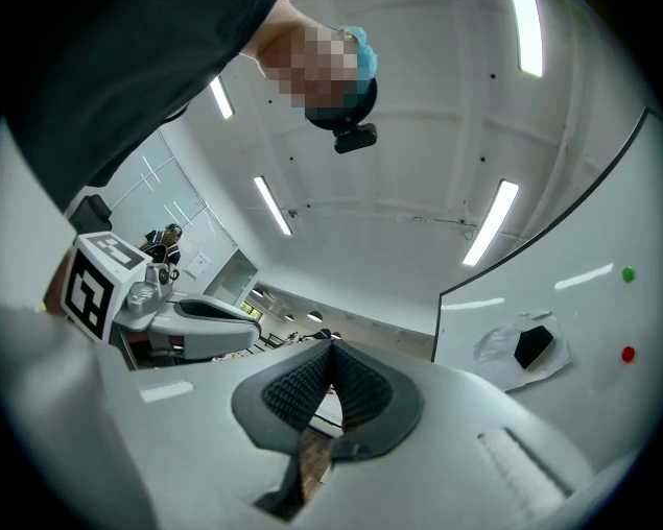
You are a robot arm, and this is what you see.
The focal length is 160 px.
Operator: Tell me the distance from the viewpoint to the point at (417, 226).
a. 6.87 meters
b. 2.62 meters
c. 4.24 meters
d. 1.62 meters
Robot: b
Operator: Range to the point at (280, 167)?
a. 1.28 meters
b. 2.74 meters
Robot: b
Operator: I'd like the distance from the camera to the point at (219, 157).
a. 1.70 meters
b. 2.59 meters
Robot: b
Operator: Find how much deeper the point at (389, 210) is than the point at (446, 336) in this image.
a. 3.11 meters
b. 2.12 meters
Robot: b
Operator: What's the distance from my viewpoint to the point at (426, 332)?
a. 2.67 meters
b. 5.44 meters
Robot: a
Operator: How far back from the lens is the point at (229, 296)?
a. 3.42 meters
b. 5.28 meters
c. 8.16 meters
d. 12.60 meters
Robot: a
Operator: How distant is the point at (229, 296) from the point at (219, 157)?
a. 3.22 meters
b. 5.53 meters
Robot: a
